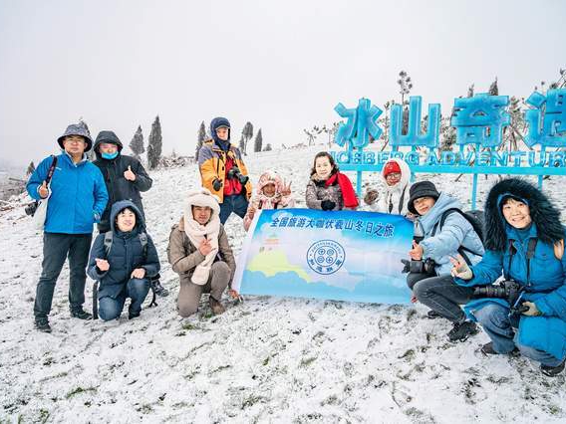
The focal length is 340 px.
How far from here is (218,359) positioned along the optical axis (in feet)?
11.4

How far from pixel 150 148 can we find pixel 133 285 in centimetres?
4039

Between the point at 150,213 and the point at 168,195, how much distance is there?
2585 mm

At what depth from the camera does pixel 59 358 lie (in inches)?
145

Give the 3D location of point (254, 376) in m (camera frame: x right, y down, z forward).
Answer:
(-0.26, 1.53, 3.18)

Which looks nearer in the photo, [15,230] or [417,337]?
[417,337]

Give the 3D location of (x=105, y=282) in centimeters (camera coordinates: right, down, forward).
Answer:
(-223, 88, 434)

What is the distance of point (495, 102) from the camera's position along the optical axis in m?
7.90

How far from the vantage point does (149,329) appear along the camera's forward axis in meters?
4.18

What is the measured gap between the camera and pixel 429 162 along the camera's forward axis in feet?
29.0

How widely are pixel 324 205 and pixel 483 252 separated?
2099 mm

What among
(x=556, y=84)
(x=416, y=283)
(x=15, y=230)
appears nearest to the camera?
(x=416, y=283)

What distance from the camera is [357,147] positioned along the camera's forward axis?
9.14 m

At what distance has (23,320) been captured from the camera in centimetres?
465

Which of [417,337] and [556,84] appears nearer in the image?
[417,337]

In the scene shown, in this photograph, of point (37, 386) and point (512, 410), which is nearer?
point (512, 410)

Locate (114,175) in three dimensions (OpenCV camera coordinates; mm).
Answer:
(-2436, -526, 4997)

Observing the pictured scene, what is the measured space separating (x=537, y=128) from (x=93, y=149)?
906 centimetres

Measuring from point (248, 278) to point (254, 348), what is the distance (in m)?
1.17

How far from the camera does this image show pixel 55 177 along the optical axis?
13.9ft

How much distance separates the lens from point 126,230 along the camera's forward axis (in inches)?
169

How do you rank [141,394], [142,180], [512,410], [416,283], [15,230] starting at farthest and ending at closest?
[15,230] > [142,180] > [416,283] > [141,394] > [512,410]

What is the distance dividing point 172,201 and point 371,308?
32.9 feet
